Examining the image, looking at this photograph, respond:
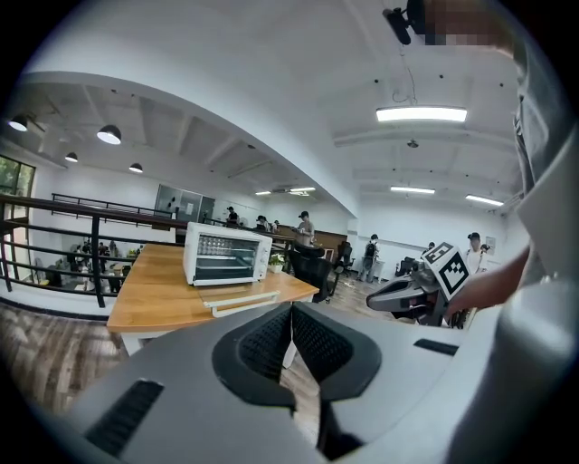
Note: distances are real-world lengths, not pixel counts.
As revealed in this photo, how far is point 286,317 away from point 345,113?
3.42 m

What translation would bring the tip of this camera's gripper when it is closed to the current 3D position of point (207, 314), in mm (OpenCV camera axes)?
(-284, 224, 280)

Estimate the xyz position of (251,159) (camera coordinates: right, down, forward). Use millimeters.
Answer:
(-1285, -2630, 4425)

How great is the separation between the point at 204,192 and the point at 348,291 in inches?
250.79

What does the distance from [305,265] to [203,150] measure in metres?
5.32

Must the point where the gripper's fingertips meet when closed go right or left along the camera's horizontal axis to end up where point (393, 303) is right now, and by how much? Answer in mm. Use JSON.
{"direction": "right", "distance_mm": 172}

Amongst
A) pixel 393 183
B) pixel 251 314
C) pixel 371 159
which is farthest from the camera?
pixel 393 183

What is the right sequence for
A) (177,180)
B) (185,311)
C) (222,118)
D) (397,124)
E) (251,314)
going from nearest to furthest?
(251,314) < (185,311) < (222,118) < (397,124) < (177,180)

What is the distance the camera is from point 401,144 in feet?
7.64

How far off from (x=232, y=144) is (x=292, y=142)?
264.0 cm

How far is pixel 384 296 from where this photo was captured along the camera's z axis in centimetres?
20.7

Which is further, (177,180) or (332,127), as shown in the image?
(177,180)

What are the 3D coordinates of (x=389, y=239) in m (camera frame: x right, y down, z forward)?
(3.646, 0.202, 4.280)

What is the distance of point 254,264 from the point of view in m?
0.76

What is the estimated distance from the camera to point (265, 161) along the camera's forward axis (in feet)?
14.32

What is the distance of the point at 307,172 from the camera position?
2388mm

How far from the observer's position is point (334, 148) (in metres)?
3.11

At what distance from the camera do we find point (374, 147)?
9.128ft

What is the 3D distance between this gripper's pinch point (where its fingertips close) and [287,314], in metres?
0.02

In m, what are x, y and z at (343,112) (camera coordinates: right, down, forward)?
(1.111, -2.449, 2.116)

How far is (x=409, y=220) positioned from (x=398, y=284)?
5519 mm

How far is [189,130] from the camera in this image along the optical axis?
2955 millimetres

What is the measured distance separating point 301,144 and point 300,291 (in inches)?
95.71

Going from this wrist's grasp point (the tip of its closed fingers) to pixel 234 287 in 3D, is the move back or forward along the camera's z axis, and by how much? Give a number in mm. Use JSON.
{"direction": "forward", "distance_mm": 533}

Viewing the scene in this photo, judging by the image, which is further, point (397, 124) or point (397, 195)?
point (397, 195)

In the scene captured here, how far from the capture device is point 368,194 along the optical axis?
4.91 m

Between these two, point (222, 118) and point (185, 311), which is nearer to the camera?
point (185, 311)
